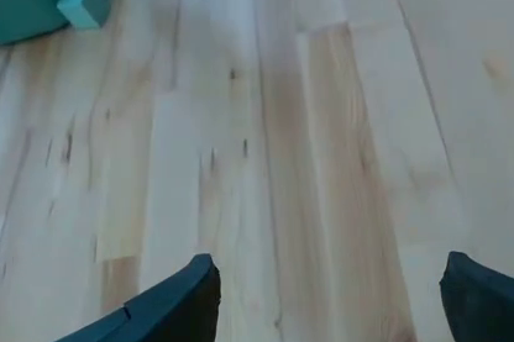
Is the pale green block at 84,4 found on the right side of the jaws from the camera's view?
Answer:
nope
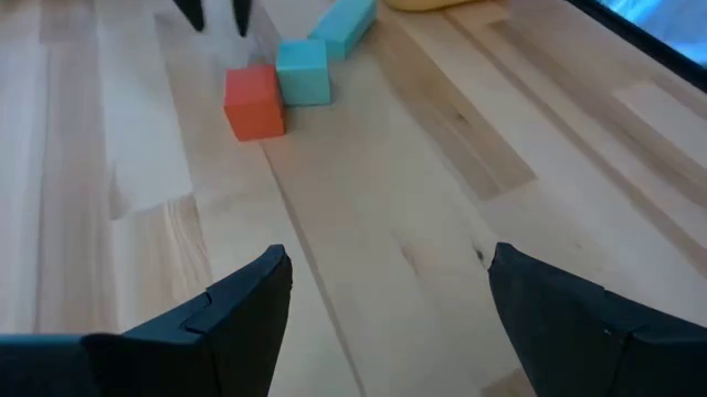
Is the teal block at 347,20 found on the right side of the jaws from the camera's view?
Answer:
nope
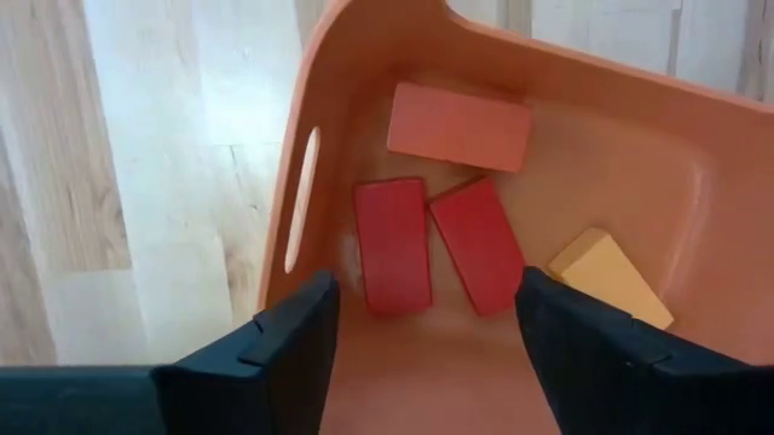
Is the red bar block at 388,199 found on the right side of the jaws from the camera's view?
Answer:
nope
